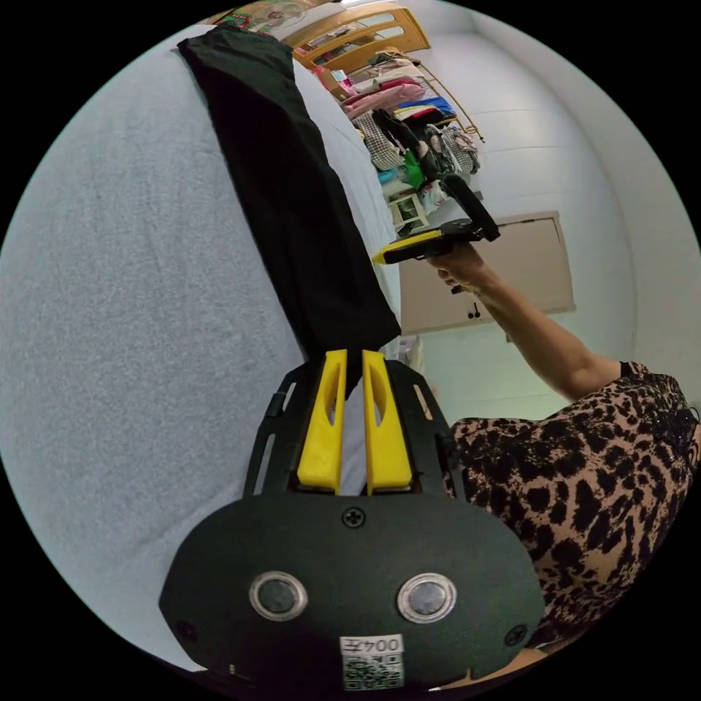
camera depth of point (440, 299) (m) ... 2.52
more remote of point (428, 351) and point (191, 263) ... point (428, 351)
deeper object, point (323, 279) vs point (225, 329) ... point (323, 279)
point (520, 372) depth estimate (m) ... 2.30
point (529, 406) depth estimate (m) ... 2.34
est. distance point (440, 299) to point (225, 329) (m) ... 2.78
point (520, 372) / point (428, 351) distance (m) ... 1.39
